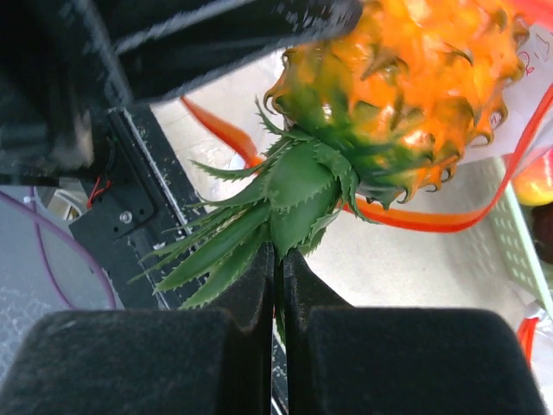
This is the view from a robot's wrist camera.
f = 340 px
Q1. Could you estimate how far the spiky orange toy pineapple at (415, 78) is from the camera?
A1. Roughly 0.12 metres.

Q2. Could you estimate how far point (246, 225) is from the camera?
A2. Roughly 0.14 metres.

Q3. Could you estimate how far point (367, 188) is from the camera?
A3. Roughly 0.15 metres.

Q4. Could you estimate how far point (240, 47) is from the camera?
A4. Roughly 0.10 metres.

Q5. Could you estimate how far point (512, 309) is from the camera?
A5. Roughly 0.30 metres.

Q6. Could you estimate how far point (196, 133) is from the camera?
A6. Roughly 0.37 metres.

